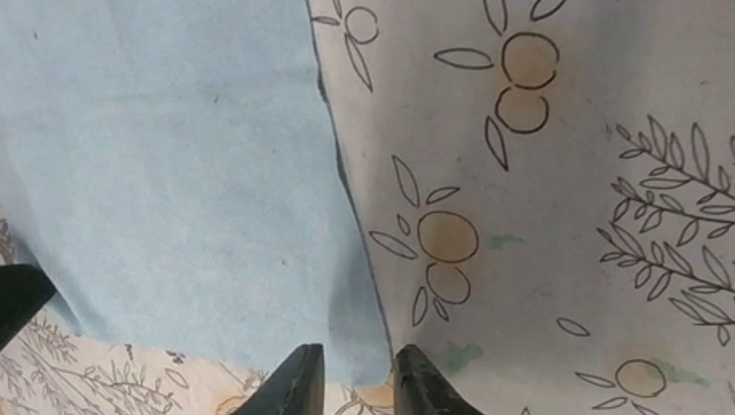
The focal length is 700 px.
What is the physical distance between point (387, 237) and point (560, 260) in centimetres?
3.6

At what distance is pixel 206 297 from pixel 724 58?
0.131 metres

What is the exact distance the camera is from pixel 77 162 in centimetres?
18.9

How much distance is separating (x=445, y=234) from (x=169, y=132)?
2.85 inches

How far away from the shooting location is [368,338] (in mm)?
154

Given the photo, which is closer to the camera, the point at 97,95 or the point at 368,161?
the point at 368,161

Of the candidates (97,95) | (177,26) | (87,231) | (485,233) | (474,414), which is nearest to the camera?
(474,414)

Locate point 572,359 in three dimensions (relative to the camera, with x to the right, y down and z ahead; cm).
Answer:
(3.8, 2.8, 12.7)

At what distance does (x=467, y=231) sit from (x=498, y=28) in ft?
0.121

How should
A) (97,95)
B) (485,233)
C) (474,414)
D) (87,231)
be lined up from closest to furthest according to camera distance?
(474,414), (485,233), (97,95), (87,231)

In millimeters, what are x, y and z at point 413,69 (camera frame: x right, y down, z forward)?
(8, -24, 124)

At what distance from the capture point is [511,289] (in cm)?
12.9

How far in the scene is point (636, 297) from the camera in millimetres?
116

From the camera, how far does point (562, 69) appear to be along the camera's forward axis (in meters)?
0.110

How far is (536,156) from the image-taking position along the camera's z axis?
117 millimetres

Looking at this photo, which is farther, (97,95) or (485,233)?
(97,95)

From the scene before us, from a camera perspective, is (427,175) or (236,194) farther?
(236,194)

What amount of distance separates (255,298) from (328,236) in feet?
0.106

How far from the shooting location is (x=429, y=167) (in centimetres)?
13.0

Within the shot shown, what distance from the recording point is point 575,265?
0.394 ft

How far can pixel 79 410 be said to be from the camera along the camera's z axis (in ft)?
0.812

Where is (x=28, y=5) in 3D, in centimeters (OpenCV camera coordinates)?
(-8.4, -5.0, 17.5)

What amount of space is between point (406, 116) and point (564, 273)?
4.0cm
